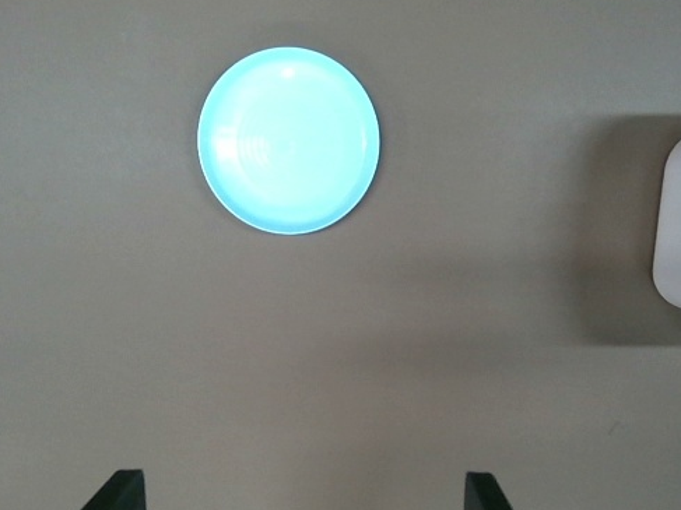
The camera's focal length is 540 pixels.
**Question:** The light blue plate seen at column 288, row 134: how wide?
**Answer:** 18.6 centimeters

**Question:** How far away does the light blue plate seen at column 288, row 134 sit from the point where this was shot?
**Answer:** 56.2 centimeters

